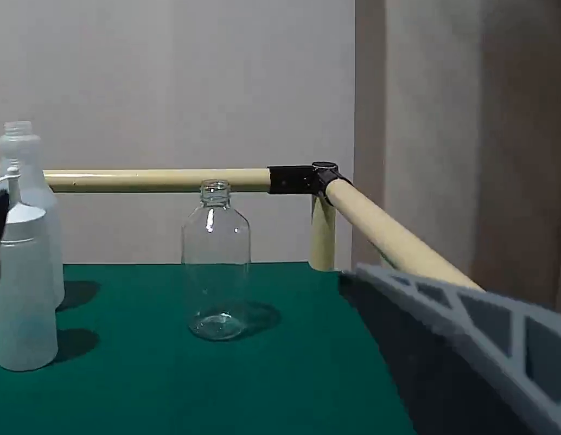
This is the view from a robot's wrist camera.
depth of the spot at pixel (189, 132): 141.7 centimeters.
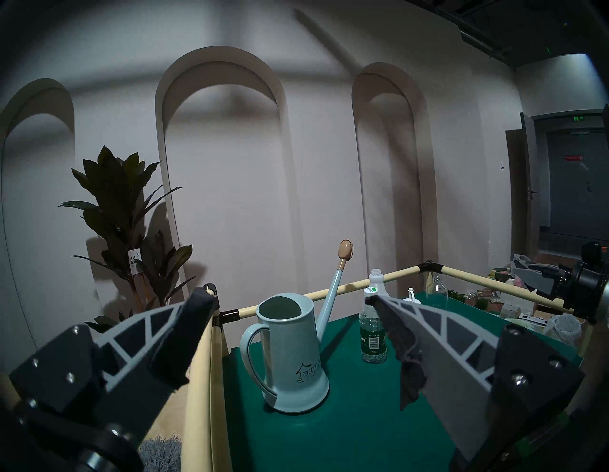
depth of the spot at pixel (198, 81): 140.6 centimeters.
